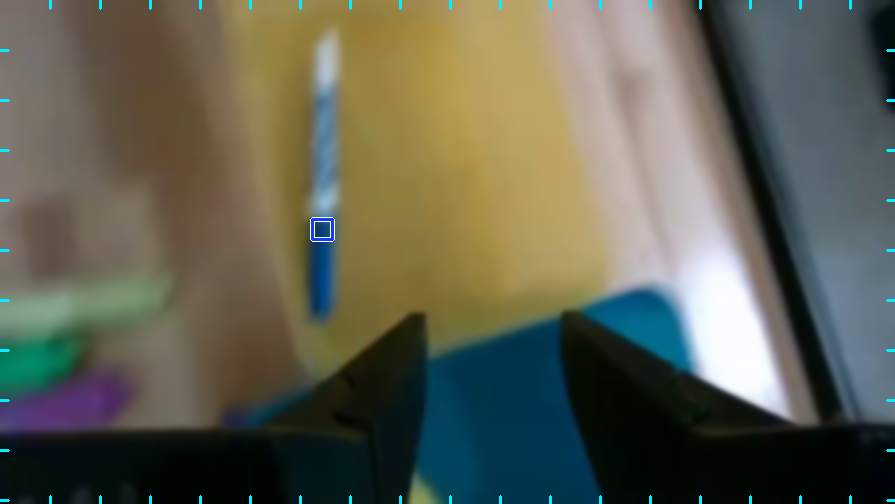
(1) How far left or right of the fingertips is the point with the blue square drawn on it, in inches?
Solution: 2.9 inches to the left.
